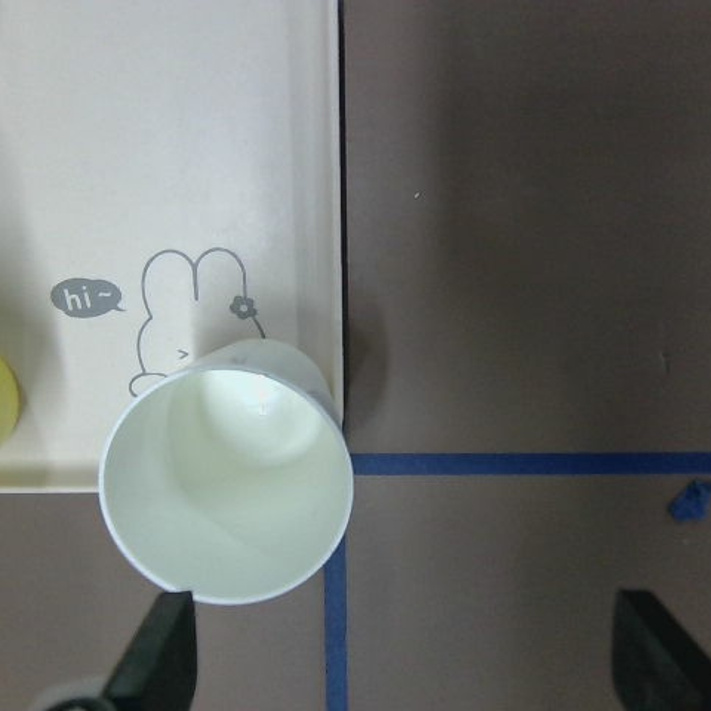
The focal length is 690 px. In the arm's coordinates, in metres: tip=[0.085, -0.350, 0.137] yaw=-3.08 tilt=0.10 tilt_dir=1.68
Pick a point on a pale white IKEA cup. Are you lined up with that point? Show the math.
Pale white IKEA cup: at (227, 482)
Where the gripper would land: (387, 426)
Error right in the picture ≈ -0.066 m
Error up in the picture ≈ -0.017 m
Picture right, in the arm's axes = (cos(yaw), sin(yaw)) = (cos(-3.08), sin(-3.08)) = (-0.998, -0.062)
Picture up, in the arm's axes = (-sin(yaw), cos(yaw)) = (0.062, -0.998)
Move = error right * picture right + error up * picture up = -0.066 * (-0.998, -0.062) + (-0.017) * (0.062, -0.998) = (0.065, 0.021) m
Target = tip + move = (0.085, -0.350) + (0.065, 0.021) = (0.150, -0.329) m
Distance to move = sqrt(0.065^2 + 0.021^2) = 0.068 m
Lined up (within 0.02 m)? 0.068 >= 0.02, so no
